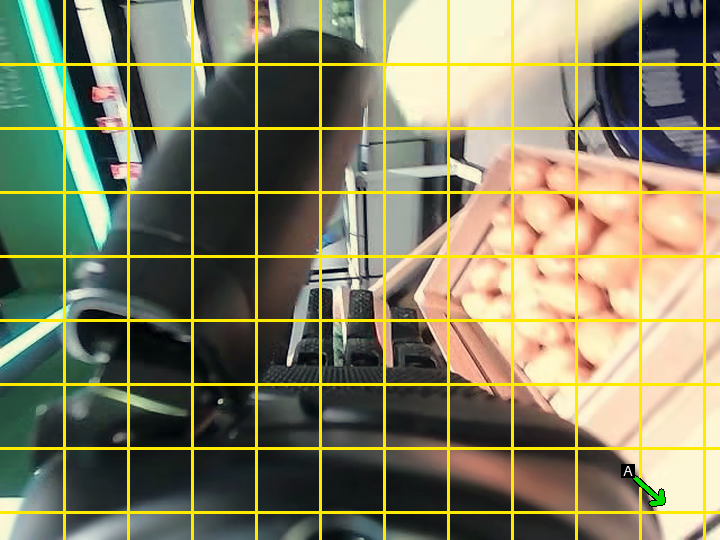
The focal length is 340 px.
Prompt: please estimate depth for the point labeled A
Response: 34.5 centimeters, roughly.

